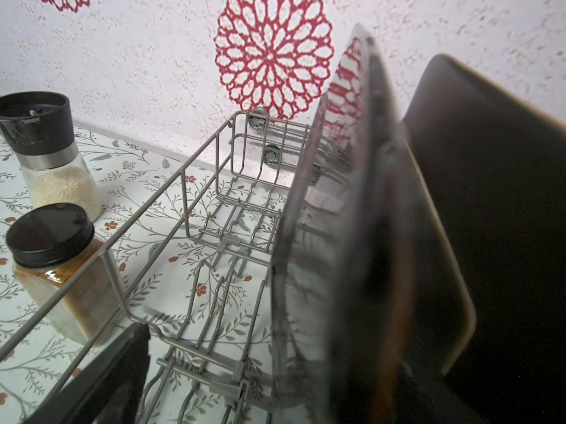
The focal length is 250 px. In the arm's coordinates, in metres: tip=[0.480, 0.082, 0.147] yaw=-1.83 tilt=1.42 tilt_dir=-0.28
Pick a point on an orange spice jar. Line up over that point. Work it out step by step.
Orange spice jar: at (51, 240)
Spot straight below the gripper: below the image
Offset right in the image ≈ -0.118 m
Offset up in the image ≈ 0.060 m
Image right, in the arm's axes = (cos(yaw), sin(yaw)) = (cos(-1.83), sin(-1.83)) = (-0.256, -0.967)
Image up, in the arm's axes = (-sin(yaw), cos(yaw)) = (0.967, -0.256)
Move = offset right · image right + offset up · image up = -0.118 · (-0.256, -0.967) + 0.060 · (0.967, -0.256) = (0.088, 0.099) m
Goal = tip + move = (0.480, 0.082) + (0.088, 0.099) = (0.568, 0.181) m
Distance to move = √(0.088² + 0.099²) = 0.132 m
Lined up to begin with (within 0.02 m)? 0.132 ≥ 0.02, so no
